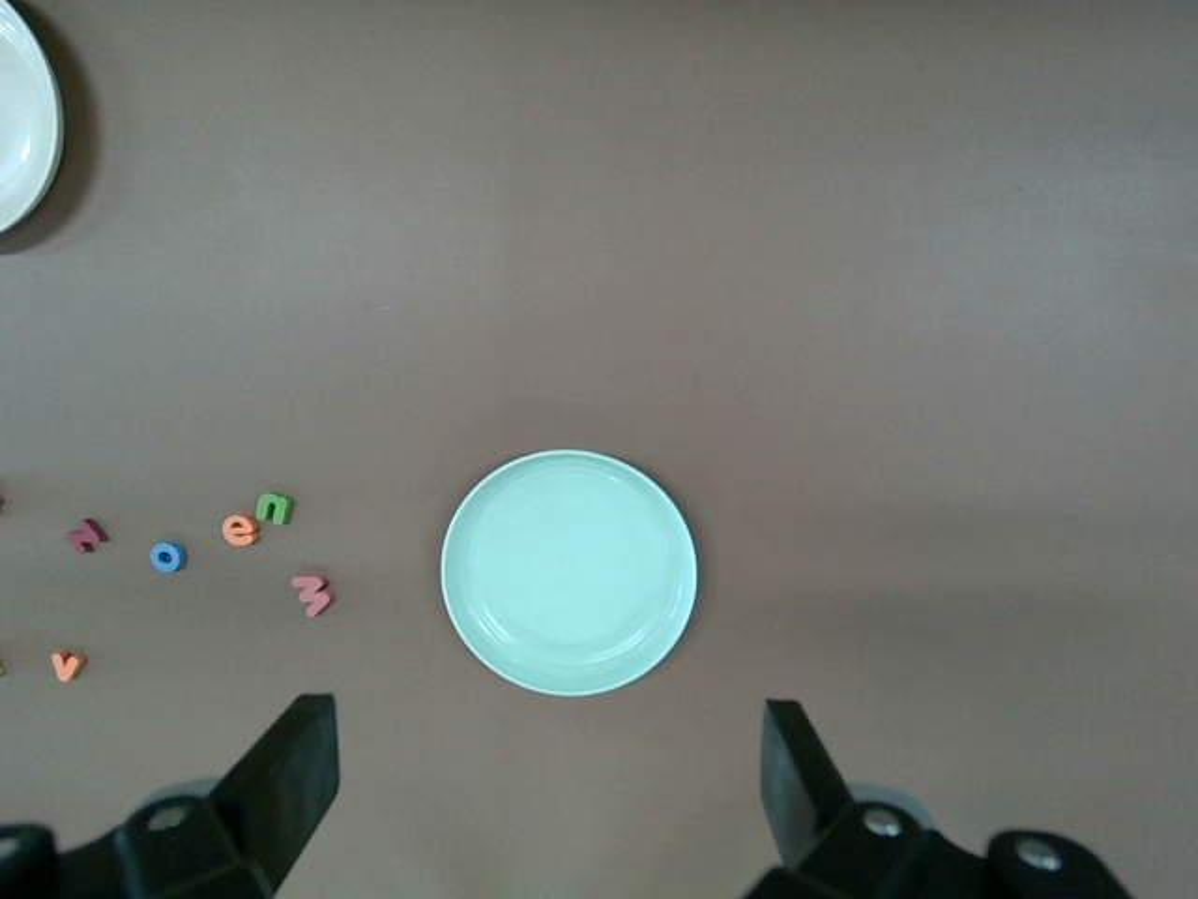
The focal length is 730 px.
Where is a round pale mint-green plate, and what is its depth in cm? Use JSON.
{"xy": [568, 557], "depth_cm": 57.9}
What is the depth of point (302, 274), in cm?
55.9
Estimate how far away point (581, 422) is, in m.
0.57
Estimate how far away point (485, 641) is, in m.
0.58
